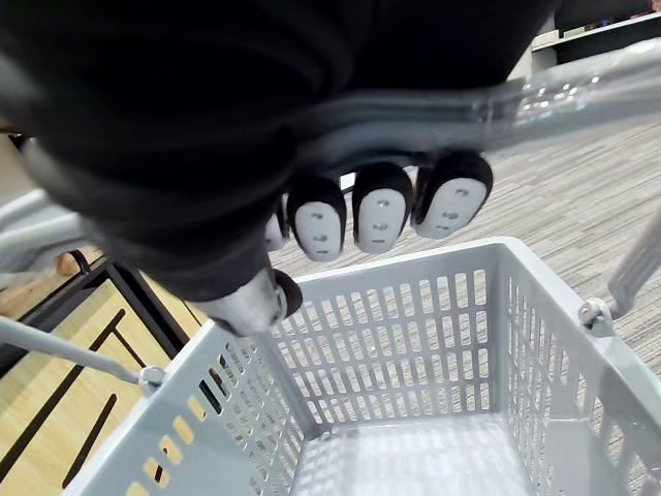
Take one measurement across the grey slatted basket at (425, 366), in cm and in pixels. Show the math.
True span ≈ 25.5 cm
Edges: (168, 366), (643, 366)
Apparent span = 643 − 168 = 475 px
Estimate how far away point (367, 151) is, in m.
0.074
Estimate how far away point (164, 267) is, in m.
0.062
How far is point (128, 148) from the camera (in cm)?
4.7
